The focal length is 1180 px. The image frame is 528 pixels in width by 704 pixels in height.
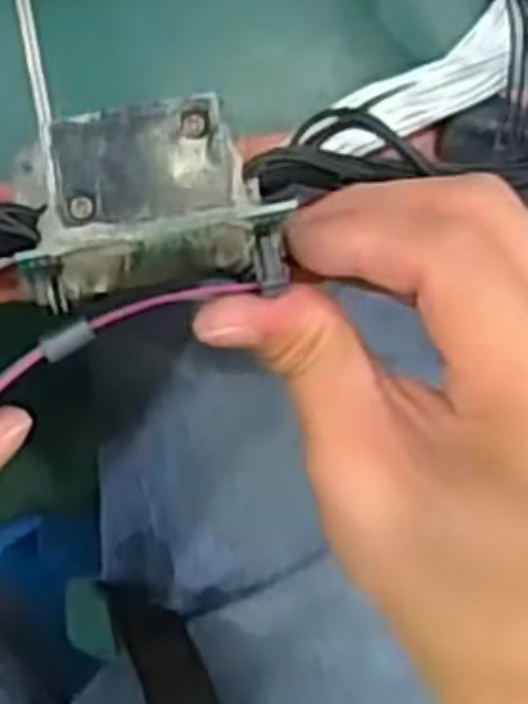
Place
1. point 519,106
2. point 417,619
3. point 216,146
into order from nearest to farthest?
point 216,146
point 417,619
point 519,106

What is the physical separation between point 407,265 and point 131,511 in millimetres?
341

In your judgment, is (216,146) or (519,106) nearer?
(216,146)

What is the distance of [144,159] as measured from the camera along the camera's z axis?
254 millimetres

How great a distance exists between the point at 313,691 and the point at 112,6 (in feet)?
0.874

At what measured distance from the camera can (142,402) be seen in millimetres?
556

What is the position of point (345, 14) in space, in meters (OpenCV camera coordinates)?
(0.024, -0.099, 0.342)

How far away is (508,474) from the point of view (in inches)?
10.11

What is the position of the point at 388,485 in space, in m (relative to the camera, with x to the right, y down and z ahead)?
(0.028, 0.030, 0.281)

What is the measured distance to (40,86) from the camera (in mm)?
329

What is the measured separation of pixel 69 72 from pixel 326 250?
106 millimetres

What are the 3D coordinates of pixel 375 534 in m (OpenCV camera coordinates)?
(0.025, 0.042, 0.284)

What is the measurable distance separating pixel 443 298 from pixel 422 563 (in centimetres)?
6.3

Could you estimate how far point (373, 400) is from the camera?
286 millimetres

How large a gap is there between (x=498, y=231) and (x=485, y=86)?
0.074 m

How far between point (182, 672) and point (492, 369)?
234 millimetres

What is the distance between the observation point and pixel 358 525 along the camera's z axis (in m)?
0.286

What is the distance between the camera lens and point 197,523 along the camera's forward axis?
507 mm

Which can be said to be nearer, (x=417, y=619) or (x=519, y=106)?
(x=417, y=619)

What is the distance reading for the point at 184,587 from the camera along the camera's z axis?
505 mm

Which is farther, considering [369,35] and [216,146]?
[369,35]

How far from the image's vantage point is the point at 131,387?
565 millimetres

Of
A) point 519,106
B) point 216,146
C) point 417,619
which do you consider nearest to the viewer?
point 216,146
